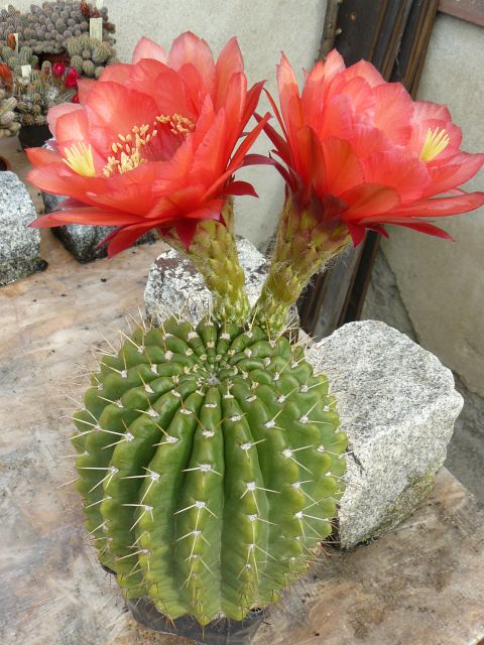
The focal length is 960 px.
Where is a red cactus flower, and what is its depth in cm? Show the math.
Location: (152, 142)
Edges: (35, 223), (245, 78)
Apparent size = √((245 - 35)² + (223 - 78)²) = 255 px
Actual size ≈ 9.6 cm
Depth = focal length · actual size / apparent size = 960 · 9.6 / 255 = 36.1 cm
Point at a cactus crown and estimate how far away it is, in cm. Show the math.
Location: (208, 467)
Edges: (205, 321), (211, 618)
Apparent size = √((211 - 205)² + (618 - 321)²) = 297 px
Actual size ≈ 12.5 cm
Depth = focal length · actual size / apparent size = 960 · 12.5 / 297 = 40.4 cm
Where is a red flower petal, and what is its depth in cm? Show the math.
Location: (84, 218)
Edges: (32, 222), (138, 218)
Apparent size = √((138 - 32)² + (222 - 218)²) = 106 px
Actual size ≈ 3.8 cm
Depth = focal length · actual size / apparent size = 960 · 3.8 / 106 = 34.4 cm
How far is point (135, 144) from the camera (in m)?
0.378
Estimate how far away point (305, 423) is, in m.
0.400
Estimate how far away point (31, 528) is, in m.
0.559
